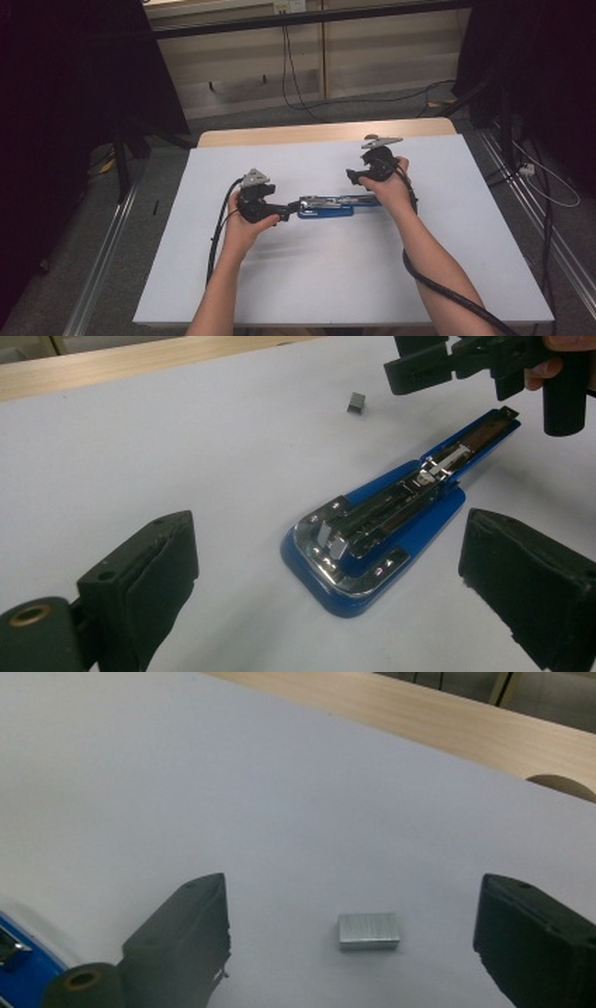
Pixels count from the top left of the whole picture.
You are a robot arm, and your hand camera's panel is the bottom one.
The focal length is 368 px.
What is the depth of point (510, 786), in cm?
20.4
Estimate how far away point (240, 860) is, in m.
0.177
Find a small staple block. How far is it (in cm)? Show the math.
Position in the image: (368, 931)
Opposite edges: (338, 931), (399, 931)
Span in the image = 399 - 338 = 61 px
True span ≈ 2.4 cm
Distance from the camera = focal length · true span / span in the image = 368 · 2.4 / 61 = 14.5 cm
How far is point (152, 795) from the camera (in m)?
0.203
